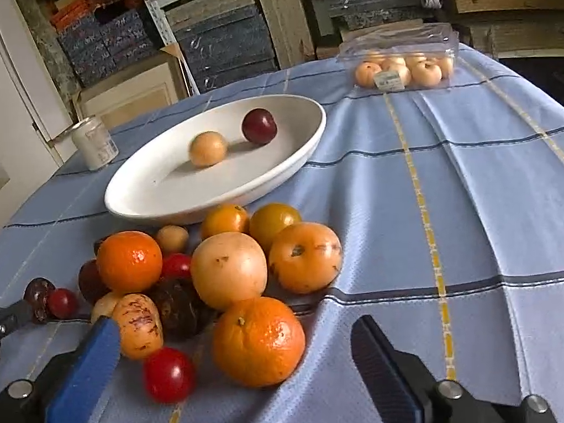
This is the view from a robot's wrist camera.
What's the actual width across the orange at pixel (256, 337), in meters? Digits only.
0.045
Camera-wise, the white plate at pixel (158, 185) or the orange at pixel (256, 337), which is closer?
orange
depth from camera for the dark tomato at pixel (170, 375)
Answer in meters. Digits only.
0.168
